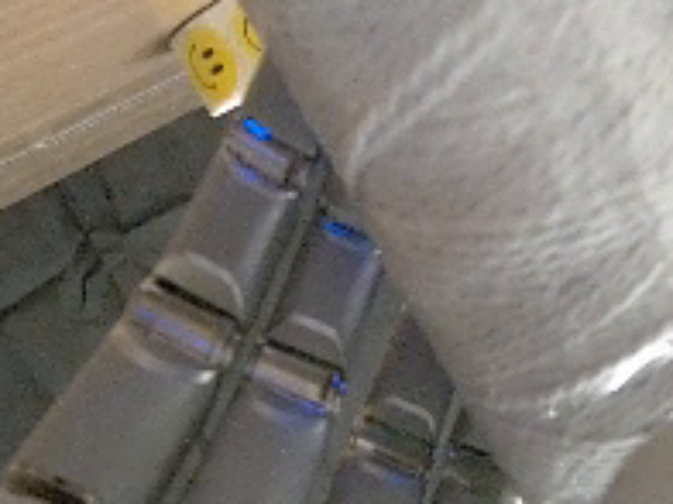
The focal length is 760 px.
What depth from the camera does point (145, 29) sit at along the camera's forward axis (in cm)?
26.9

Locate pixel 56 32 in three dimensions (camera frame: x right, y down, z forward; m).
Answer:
(-0.066, -0.047, 0.216)

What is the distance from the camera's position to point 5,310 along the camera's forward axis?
0.755 metres

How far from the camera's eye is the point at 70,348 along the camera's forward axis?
0.781 metres

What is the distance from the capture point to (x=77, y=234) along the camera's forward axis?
0.783m

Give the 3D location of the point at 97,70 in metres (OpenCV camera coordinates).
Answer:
(-0.079, -0.055, 0.299)

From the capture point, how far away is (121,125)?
0.526m

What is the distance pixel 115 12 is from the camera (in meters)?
0.226

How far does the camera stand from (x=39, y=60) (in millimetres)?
236

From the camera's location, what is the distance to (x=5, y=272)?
0.755 m

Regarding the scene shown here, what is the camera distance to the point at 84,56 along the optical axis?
261mm
